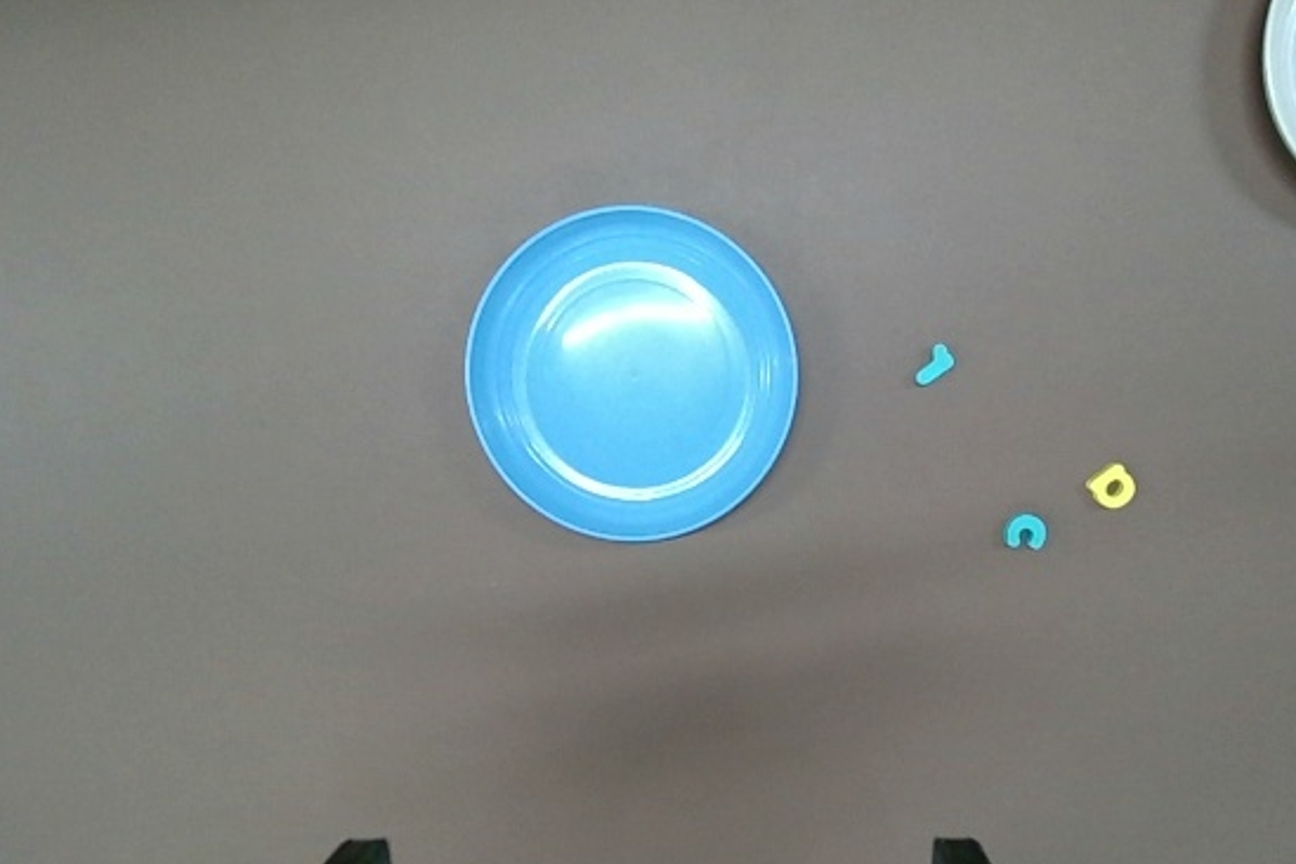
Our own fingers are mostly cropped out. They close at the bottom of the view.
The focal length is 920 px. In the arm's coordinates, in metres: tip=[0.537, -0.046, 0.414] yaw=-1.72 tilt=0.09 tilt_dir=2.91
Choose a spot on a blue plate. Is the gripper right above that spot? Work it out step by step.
Blue plate: pixel (629, 360)
Spot straight below the gripper: (711, 495)
Error right in the picture ≈ -0.049 m
Error up in the picture ≈ 0.084 m
Picture right, in the arm's axes = (cos(yaw), sin(yaw)) = (cos(-1.72), sin(-1.72)) = (-0.149, -0.989)
Picture up, in the arm's axes = (-sin(yaw), cos(yaw)) = (0.989, -0.149)
Move = error right · picture right + error up · picture up = -0.049 · (-0.149, -0.989) + 0.084 · (0.989, -0.149) = (0.090, 0.036) m
Target = tip + move = (0.537, -0.046) + (0.090, 0.036) = (0.627, -0.010) m
Distance to move = √(0.090² + 0.036²) = 0.097 m
Lined up (within 0.02 m)? 0.097 ≥ 0.02, so no
